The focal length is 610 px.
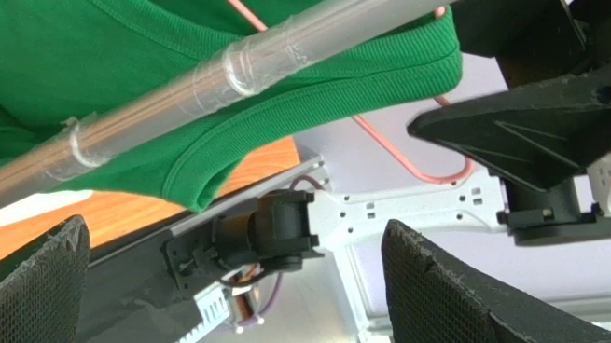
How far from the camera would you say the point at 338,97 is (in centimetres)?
31.3

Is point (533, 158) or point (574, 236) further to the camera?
point (574, 236)

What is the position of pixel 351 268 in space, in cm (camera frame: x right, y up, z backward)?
(7.0, -15.8, -100.9)

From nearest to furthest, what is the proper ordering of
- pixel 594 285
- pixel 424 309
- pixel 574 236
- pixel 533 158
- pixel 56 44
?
pixel 424 309 → pixel 533 158 → pixel 56 44 → pixel 574 236 → pixel 594 285

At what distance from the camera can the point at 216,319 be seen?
0.723 meters

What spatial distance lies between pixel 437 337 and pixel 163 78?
25.8 centimetres

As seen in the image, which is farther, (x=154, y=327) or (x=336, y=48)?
(x=154, y=327)

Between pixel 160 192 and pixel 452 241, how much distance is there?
2.181 feet

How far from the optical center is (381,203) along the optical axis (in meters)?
0.642

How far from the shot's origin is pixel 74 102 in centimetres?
38.4

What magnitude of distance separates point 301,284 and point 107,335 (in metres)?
0.367

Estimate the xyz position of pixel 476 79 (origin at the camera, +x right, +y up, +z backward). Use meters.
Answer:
(0.239, 0.132, -0.890)

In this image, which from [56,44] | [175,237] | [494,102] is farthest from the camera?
[175,237]

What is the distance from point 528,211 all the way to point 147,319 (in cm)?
39.2

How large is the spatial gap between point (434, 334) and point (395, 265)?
2.6cm

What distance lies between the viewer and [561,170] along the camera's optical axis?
30.3 centimetres

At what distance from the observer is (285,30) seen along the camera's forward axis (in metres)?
0.226

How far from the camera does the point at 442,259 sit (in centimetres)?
11.3

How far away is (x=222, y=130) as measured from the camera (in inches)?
13.31

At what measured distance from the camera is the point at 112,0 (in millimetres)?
284

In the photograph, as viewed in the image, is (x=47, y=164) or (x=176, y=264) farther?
(x=176, y=264)

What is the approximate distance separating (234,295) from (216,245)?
3.14 inches

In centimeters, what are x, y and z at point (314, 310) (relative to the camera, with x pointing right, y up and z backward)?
(1.0, -20.7, -91.6)
